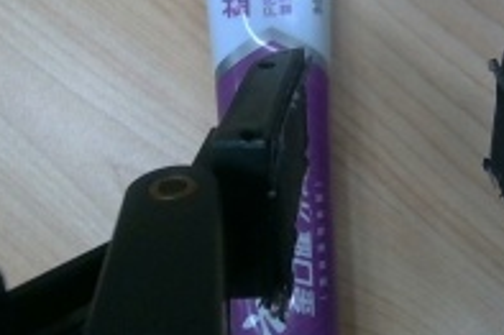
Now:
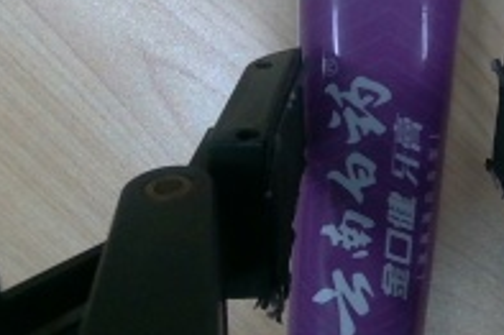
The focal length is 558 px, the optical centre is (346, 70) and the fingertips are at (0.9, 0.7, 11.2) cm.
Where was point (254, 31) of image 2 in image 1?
[191, 136]
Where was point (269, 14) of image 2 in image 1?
[200, 120]
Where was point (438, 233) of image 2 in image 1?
[335, 263]
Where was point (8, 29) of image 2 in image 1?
[10, 159]
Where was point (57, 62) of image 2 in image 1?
[46, 179]
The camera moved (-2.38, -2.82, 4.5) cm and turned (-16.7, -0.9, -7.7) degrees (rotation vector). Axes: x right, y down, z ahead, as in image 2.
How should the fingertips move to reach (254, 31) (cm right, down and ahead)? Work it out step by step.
In image 1: (191, 136)
Lens distortion: small
Corrected for the turn = (191, 136) rotated by (16.7, 0.9, 7.7) degrees = (202, -49)
Shift in y = -49 - 31 = -80 px
Pixels from centre = -49 - 70 = -119 px
Depth = (focal length · move down - pixels from centre · move ahead) / shift = (558 · (-2.82) - (-119) · 4.5) / (-80) = (-1573.56 - (-535.5)) / (-80) = -1038.06 / (-80) = 13.0 cm
Right of the camera = (x - centre x) · depth / focal length = (254 - 346) · 13.0 / 558 = -2.1 cm
Down from the camera = (y - centre y) · depth / focal length = (31 - 70) · 13.0 / 558 = -0.9 cm
From the fingertips = (right, down, depth) - fingertips = (-2.1, -0.9, 13.0) - (0.9, 0.7, 11.2) = (-3.0, -1.6, 1.8) cm
Between the fingers? no
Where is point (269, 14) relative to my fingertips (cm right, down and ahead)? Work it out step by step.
In image 1: (200, 120)
Lens distortion: small
Corrected for the turn = (200, 120) rotated by (16.7, 0.9, 7.7) degrees = (212, -64)
Shift in y = -64 - 14 = -78 px
Pixels from centre = -64 - 70 = -134 px
Depth = (focal length · move down - pixels from centre · move ahead) / shift = (558 · (-2.82) - (-134) · 4.5) / (-78) = (-1573.56 - (-603)) / (-78) = -970.56 / (-78) = 12.4 cm
Right of the camera = (x - centre x) · depth / focal length = (269 - 346) · 12.4 / 558 = -1.7 cm
Down from the camera = (y - centre y) · depth / focal length = (14 - 70) · 12.4 / 558 = -1.2 cm
From the fingertips = (right, down, depth) - fingertips = (-1.7, -1.2, 12.4) - (0.9, 0.7, 11.2) = (-2.6, -1.9, 1.2) cm
Between the fingers? no
